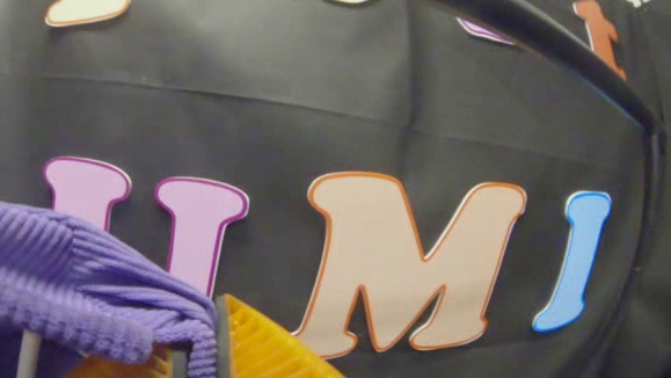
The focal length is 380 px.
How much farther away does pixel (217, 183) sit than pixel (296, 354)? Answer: Approximately 14.5 in.
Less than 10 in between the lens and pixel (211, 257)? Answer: nope
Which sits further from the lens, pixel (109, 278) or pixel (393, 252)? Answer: Pixel (393, 252).
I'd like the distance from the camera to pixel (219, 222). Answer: 18.4 in from the camera.
